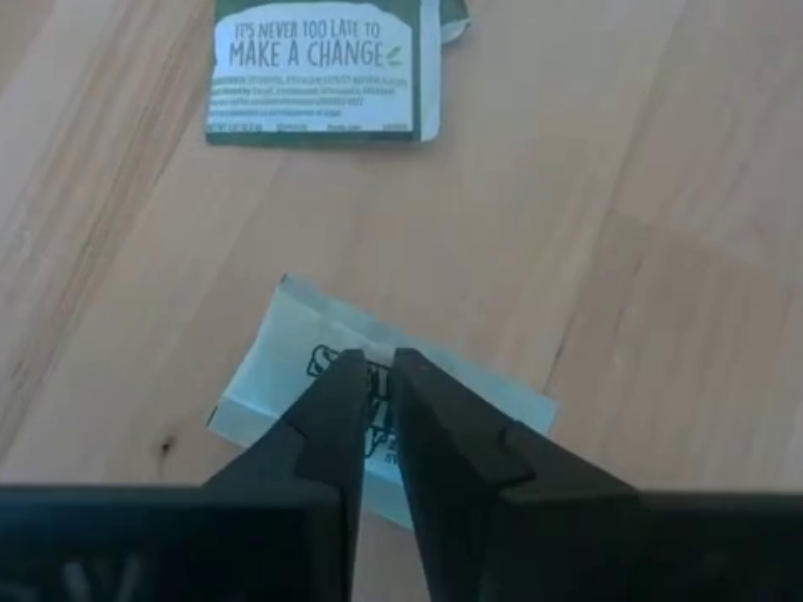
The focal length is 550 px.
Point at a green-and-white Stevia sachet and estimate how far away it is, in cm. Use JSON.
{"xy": [327, 72], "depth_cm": 9.6}
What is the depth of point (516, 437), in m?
0.071
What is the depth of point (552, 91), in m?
0.100
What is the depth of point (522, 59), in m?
0.101
